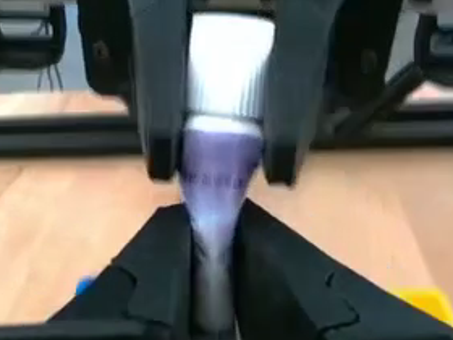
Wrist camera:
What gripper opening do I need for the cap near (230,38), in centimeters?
1.4 centimeters

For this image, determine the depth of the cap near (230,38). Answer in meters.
0.098 meters

